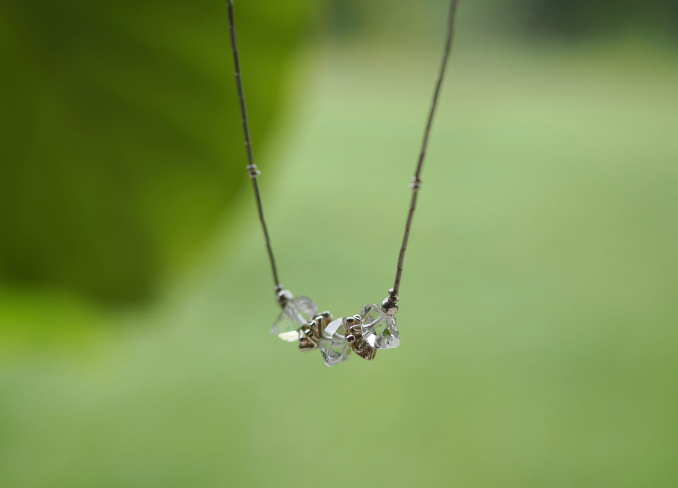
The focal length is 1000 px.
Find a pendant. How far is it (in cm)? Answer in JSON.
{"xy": [338, 329], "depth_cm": 19.9}
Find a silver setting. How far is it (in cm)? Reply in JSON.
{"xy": [359, 339], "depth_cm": 19.7}
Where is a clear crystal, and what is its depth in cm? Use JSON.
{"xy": [334, 343], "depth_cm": 19.9}
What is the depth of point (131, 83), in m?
0.23
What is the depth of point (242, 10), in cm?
24.4
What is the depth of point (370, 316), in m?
0.20
